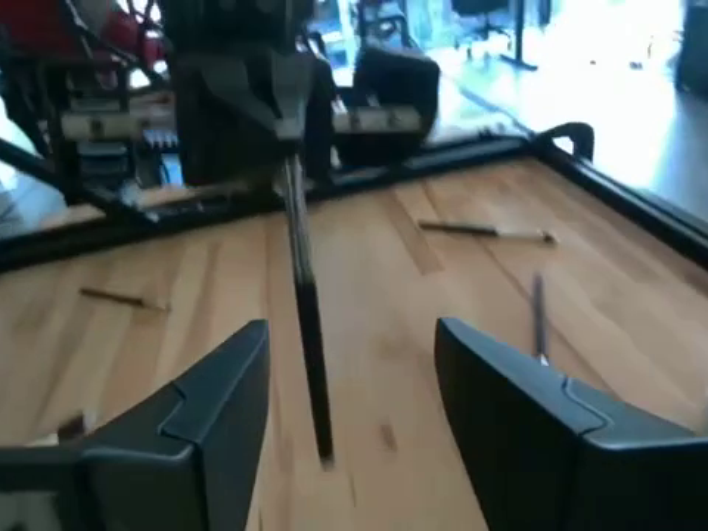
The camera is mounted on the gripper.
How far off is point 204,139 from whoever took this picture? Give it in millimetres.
The camera is 198 mm from point 204,139.
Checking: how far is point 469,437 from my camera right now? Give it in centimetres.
Looks like 9.1 cm.
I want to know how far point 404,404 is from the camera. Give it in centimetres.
Maybe 32.7 cm.
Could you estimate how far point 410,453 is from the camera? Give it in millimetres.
It's about 295 mm away.
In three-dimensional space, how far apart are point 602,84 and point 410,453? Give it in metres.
Close to 3.717 m.
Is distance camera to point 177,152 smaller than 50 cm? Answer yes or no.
yes
